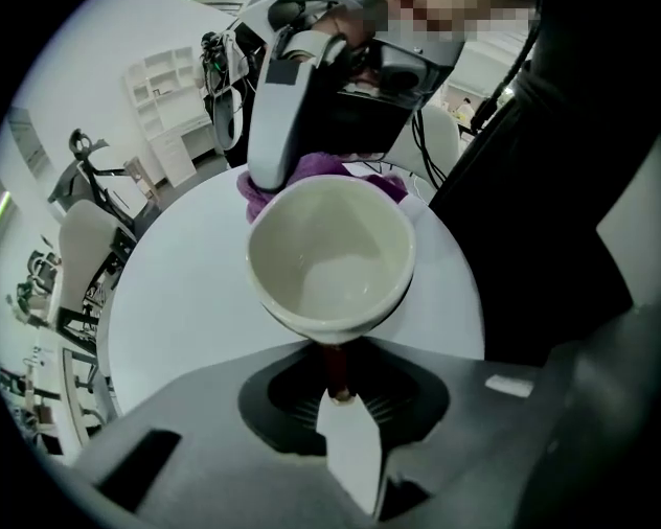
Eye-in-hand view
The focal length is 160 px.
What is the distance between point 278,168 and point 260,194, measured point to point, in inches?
Approx. 0.9in.

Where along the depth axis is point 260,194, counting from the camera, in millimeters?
Approx. 95mm.

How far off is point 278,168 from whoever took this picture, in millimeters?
Approx. 81mm.

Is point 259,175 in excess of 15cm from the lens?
No.

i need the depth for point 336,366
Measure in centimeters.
Approx. 9.1cm.

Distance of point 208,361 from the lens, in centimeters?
Approx. 12.7cm.

